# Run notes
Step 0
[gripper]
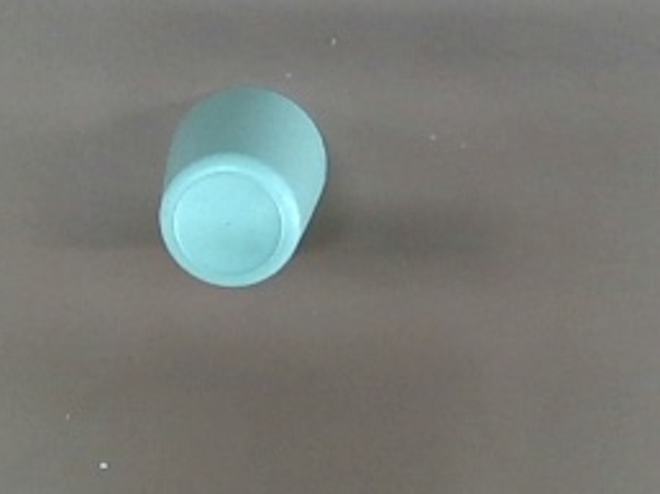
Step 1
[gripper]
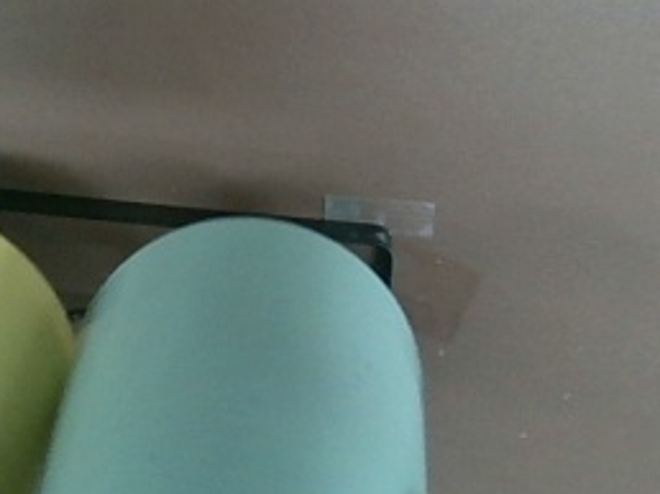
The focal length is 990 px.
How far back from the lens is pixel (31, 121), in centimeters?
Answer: 26.5 cm.
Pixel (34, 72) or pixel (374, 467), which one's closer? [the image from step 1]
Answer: Pixel (374, 467).
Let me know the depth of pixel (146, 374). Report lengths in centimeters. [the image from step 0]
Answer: 51.3 cm.
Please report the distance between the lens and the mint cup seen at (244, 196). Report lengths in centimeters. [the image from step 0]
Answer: 38.6 cm.
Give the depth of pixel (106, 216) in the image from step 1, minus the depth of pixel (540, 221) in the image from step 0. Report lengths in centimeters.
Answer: -21.0 cm.
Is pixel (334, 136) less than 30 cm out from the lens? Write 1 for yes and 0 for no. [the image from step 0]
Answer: 0
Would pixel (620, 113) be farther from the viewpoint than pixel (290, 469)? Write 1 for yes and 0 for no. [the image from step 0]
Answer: 0
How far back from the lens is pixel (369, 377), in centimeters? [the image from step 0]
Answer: 51.2 cm.
